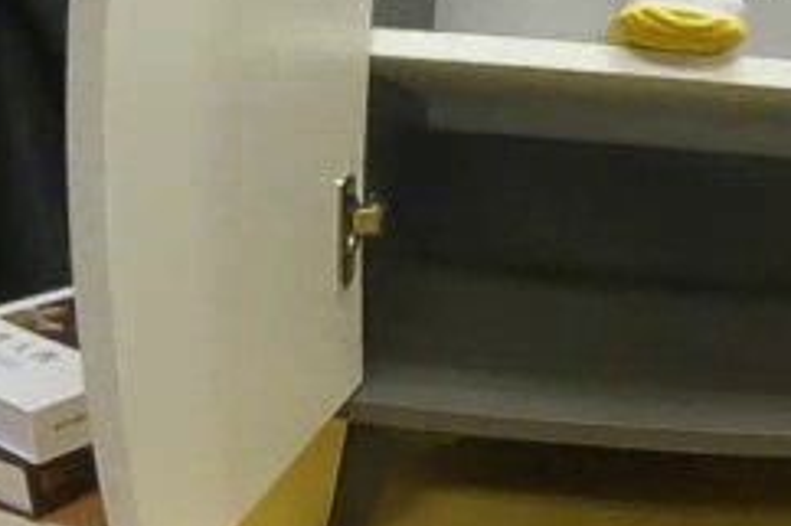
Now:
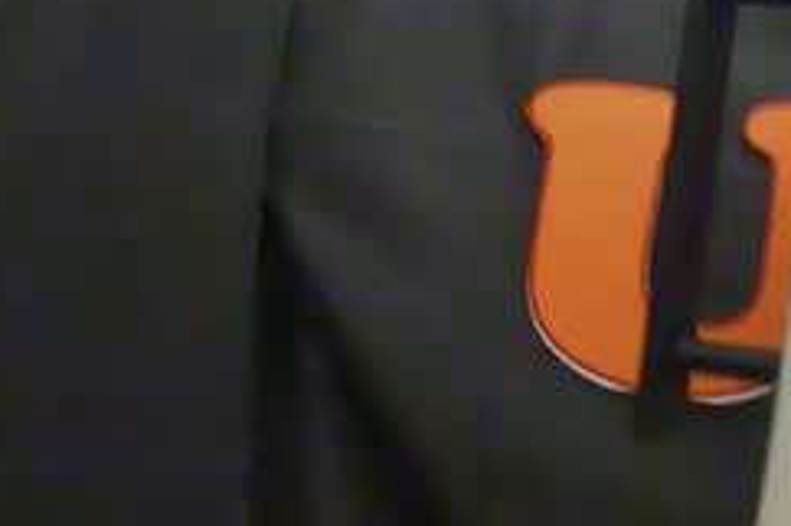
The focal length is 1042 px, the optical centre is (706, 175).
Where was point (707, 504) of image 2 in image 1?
hidden
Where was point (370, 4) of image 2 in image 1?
out of view
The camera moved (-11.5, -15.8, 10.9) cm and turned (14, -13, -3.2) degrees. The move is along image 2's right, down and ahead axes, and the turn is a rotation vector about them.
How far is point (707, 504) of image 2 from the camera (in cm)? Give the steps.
In image 1: hidden, so can't triangulate
Estimated depth: about 88.2 cm
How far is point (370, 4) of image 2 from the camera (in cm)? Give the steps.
In image 1: out of view, so can't triangulate
Estimated depth: about 93.0 cm
